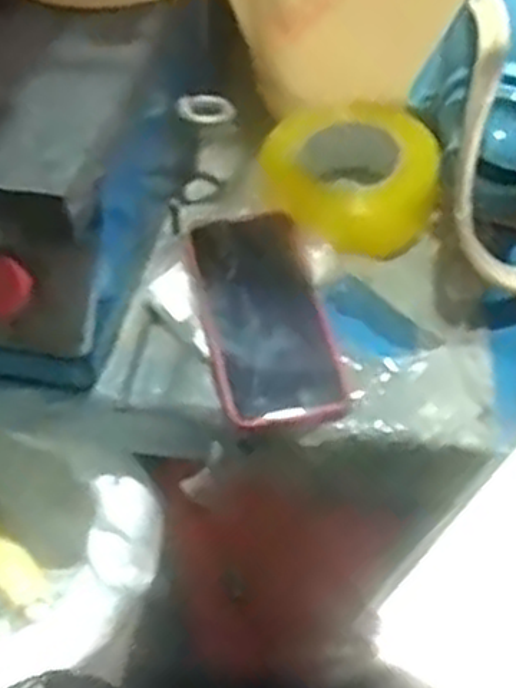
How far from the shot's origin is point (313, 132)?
0.72 m

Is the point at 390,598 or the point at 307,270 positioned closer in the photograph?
the point at 390,598

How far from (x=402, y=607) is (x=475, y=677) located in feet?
0.17

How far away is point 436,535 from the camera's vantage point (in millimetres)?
545

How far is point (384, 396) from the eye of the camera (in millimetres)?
636

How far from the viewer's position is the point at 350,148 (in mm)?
729

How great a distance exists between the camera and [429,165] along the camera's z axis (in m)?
0.72

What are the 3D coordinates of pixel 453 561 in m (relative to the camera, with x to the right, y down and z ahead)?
(0.105, 0.117, 0.529)

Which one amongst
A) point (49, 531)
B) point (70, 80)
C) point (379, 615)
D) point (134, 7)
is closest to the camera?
point (379, 615)

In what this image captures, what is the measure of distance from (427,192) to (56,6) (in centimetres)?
28.7

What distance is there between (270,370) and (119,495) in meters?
0.14

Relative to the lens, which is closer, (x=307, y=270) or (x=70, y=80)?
(x=70, y=80)

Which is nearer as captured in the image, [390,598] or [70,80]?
[390,598]

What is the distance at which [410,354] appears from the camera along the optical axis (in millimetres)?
661

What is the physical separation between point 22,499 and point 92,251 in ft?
0.90

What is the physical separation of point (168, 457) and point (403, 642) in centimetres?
23.6

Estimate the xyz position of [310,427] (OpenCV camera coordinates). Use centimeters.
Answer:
(3.3, 5.3, 62.4)

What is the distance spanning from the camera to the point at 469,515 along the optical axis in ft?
1.80

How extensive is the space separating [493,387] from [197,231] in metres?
0.23

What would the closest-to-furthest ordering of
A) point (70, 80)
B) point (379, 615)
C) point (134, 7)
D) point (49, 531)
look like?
point (379, 615) < point (70, 80) < point (134, 7) < point (49, 531)

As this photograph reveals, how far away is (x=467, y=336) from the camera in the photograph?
0.67 m

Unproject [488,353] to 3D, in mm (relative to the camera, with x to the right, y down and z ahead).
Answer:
(151, 6, 647)

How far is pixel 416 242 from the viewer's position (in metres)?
0.73
